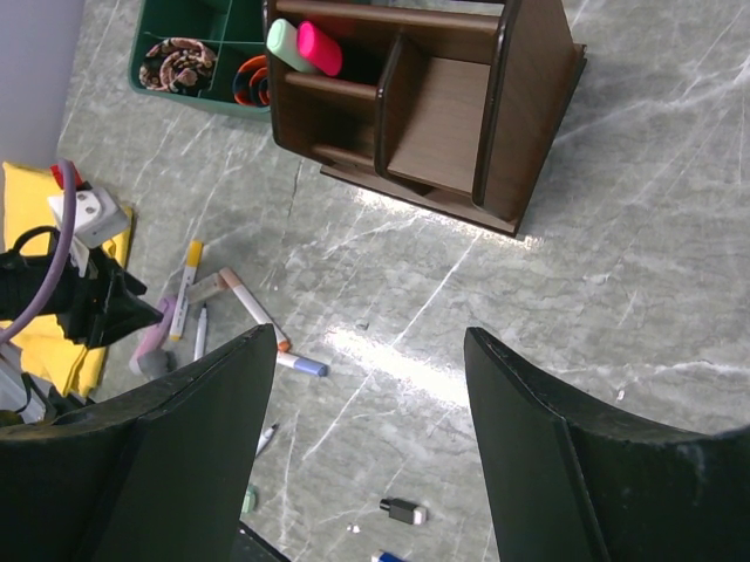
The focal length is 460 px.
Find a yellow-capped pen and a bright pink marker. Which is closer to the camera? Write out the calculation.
Yellow-capped pen: at (196, 246), depth ≈ 54.4 cm
Bright pink marker: at (319, 49), depth ≈ 32.0 cm
Depths: 32.0 < 54.4
Closer: bright pink marker
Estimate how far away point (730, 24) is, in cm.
29.9
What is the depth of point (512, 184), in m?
0.319
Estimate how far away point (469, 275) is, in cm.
38.1
